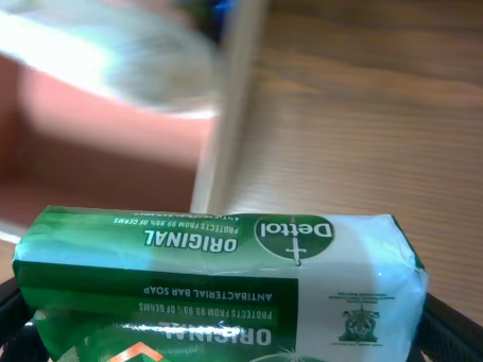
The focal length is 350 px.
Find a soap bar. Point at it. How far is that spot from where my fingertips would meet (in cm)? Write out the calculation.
Where the fingertips would meet: at (211, 295), depth: about 9.5 cm
Soap bar: at (153, 287), depth: about 6.8 cm
Ahead = object depth - fingertip depth = 6.8 - 9.5 = -2.7 cm
Right of the fingertips: about -1.1 cm
Down from the fingertips: about -1.1 cm
Distance = sqrt(ahead^2 + right^2 + down^2) = sqrt((-2.7)^2 + (-1.1)^2 + (-1.1)^2) = 3.1 cm
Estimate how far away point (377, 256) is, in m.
0.07
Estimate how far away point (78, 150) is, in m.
0.28
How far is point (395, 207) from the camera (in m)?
0.24
